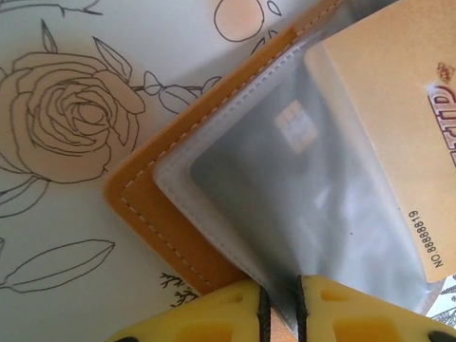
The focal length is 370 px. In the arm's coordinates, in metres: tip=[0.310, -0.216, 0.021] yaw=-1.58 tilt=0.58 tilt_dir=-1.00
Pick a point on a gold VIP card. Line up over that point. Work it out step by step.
Gold VIP card: pixel (414, 92)
Spot straight below the gripper: (282, 294)
Offset right in the image ≈ 0.029 m
Offset up in the image ≈ 0.050 m
Image right, in the arm's axes = (cos(yaw), sin(yaw)) = (cos(-1.58), sin(-1.58)) = (-0.009, -1.000)
Image up, in the arm's axes = (-sin(yaw), cos(yaw)) = (1.000, -0.009)
Move = offset right · image right + offset up · image up = 0.029 · (-0.009, -1.000) + 0.050 · (1.000, -0.009) = (0.050, -0.029) m
Target = tip + move = (0.310, -0.216) + (0.050, -0.029) = (0.360, -0.245) m
Distance to move = √(0.050² + (-0.029)²) = 0.058 m
Lined up before the move (within 0.02 m)? 0.058 ≥ 0.02, so no
